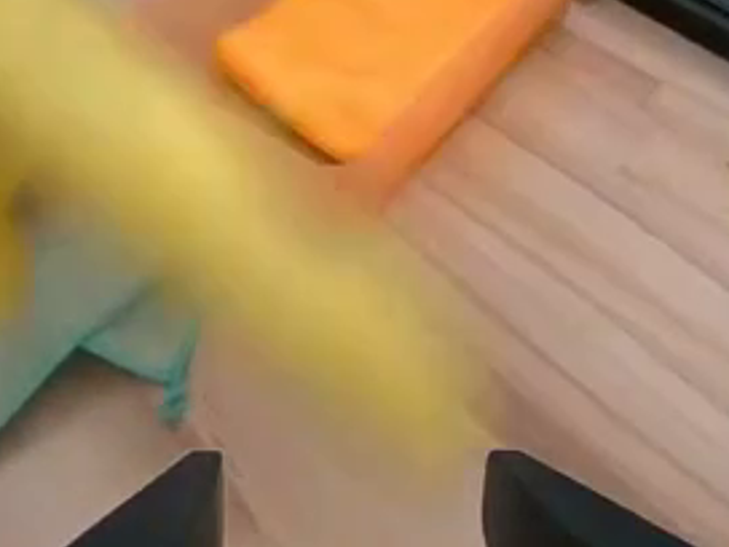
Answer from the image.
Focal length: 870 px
**Question:** How far off is the point at 207,25 from whoever took this picture?
**Answer:** Its depth is about 59.4 cm.

**Question:** I need to know: is the point at 636,73 over 40 cm from the camera?
**Answer:** yes

**Question:** Seen from the camera, which is farther off, the point at 52,320 or the folded orange towel at 389,22?
**Answer:** It would be the folded orange towel at 389,22.

**Question:** What's the depth of the point at 79,339 in this frame?
**Answer:** Around 44.5 cm.

**Question:** How far away does the point at 432,76 sit from the point where this was shot?
**Answer:** 48.1 cm from the camera.

